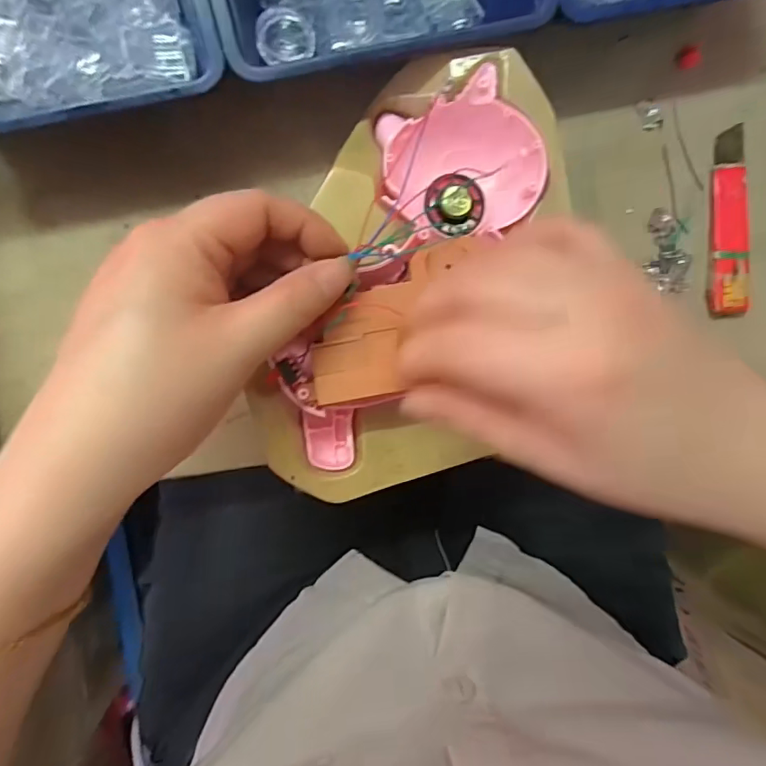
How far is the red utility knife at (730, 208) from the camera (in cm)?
29.4
